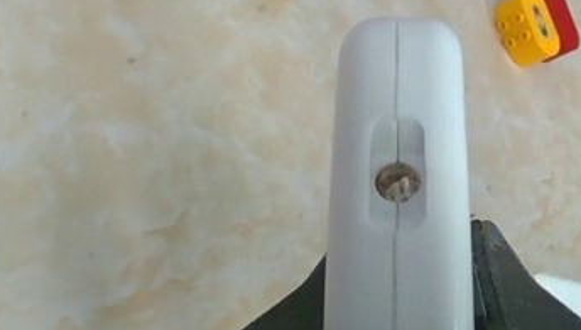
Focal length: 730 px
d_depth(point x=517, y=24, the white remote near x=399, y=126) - 51.2 cm
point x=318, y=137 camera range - 46.7 cm
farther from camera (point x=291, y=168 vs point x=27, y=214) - point x=291, y=168
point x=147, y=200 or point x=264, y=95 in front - point x=147, y=200
